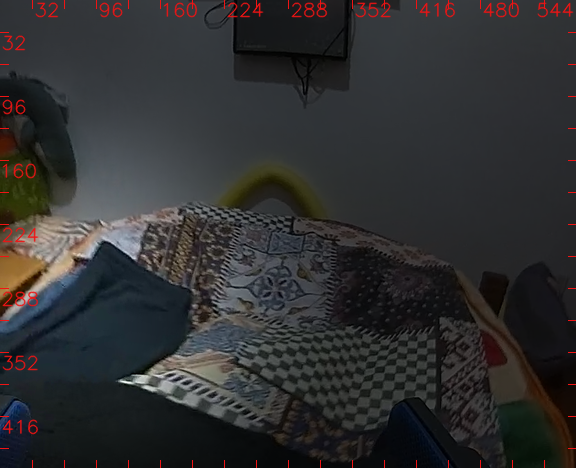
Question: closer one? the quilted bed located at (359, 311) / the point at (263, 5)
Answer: The quilted bed located at (359, 311).

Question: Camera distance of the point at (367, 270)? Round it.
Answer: 76 cm.

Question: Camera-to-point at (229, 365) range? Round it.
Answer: 46 cm.

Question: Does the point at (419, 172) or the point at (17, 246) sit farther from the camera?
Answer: The point at (419, 172).

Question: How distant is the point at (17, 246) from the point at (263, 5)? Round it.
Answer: 110 cm.

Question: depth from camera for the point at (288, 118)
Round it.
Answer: 153 cm.

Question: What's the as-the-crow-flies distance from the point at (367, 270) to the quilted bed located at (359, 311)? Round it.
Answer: 10 cm.

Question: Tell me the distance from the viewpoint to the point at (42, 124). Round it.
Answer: 148 cm.

